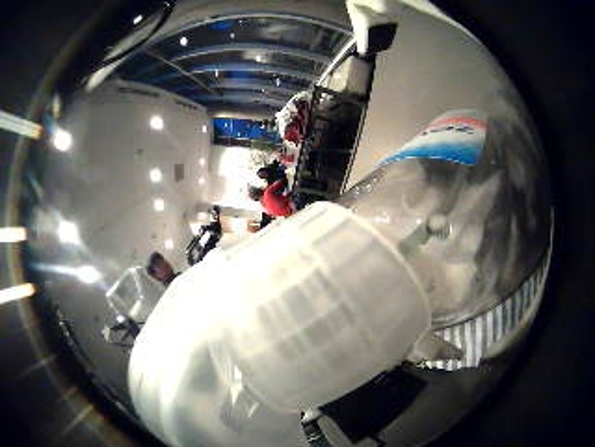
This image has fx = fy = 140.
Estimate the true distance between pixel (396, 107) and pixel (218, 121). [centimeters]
~701.5 centimeters
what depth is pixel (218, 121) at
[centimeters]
~474.6 centimeters
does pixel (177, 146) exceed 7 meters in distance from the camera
No
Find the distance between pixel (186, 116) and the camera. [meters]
~3.060 meters
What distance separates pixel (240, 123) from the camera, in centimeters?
~498.0 centimeters
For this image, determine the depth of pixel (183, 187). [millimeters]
~4054 millimeters
